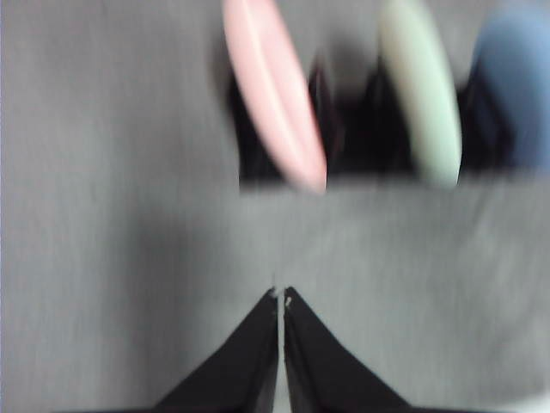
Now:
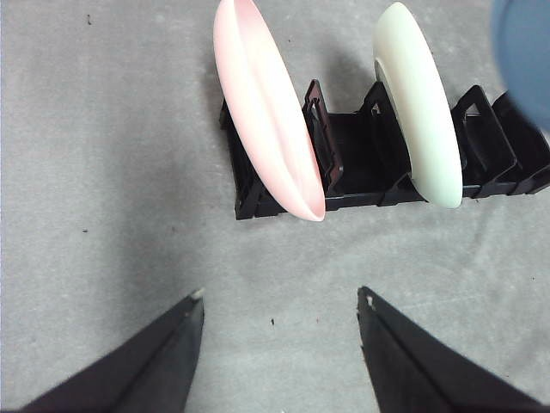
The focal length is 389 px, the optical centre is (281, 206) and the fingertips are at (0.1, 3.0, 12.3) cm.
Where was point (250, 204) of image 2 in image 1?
[254, 173]
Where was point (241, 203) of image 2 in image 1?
[245, 171]
